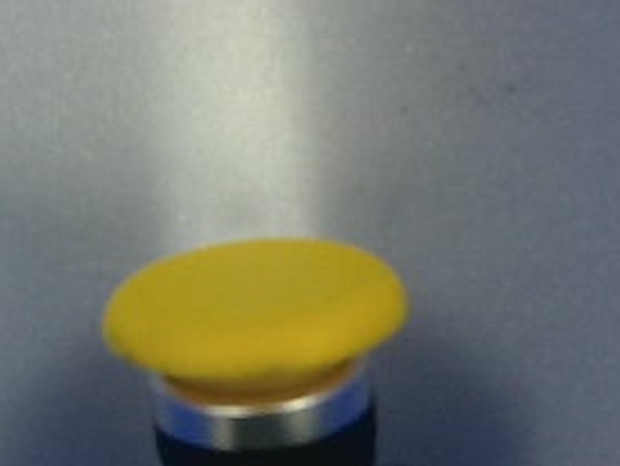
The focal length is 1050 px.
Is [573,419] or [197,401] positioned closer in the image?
[197,401]

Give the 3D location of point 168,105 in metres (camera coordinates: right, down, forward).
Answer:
(-0.021, -0.019, 0.158)

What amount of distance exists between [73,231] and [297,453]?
0.055m

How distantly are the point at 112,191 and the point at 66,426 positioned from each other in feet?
0.130

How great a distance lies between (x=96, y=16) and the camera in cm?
15.4

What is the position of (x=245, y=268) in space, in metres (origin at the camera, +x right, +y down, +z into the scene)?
(-0.009, 0.005, 0.150)

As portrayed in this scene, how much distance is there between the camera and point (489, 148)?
0.536 ft

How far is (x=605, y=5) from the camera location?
0.160 metres

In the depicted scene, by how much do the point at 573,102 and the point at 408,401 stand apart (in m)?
0.053

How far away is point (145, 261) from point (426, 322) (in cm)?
4.5

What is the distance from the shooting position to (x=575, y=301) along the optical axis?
17.0 centimetres

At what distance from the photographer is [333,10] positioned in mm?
157

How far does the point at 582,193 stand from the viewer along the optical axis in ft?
0.545

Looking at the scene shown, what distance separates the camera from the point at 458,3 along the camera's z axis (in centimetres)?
15.8

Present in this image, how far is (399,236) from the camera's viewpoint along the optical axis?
0.166 metres

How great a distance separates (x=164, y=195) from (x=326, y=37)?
0.113ft

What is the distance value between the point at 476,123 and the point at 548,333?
0.036m

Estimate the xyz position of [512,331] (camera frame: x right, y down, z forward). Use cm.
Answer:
(3.2, 1.6, 17.1)

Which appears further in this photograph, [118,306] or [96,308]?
[96,308]

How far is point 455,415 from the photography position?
17.3cm

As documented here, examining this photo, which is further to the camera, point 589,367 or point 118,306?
point 589,367
